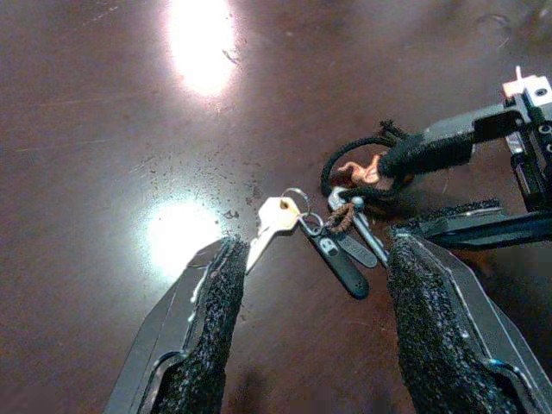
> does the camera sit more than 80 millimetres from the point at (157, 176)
Yep.
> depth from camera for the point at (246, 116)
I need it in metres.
About 0.237 metres from the camera.
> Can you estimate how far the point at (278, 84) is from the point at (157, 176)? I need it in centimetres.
11.7 centimetres
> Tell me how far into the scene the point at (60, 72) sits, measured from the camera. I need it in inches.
Estimated at 9.0 inches.
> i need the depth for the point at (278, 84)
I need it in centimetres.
26.1 centimetres from the camera.
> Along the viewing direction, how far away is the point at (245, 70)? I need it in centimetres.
Roughly 26.3 centimetres from the viewpoint.
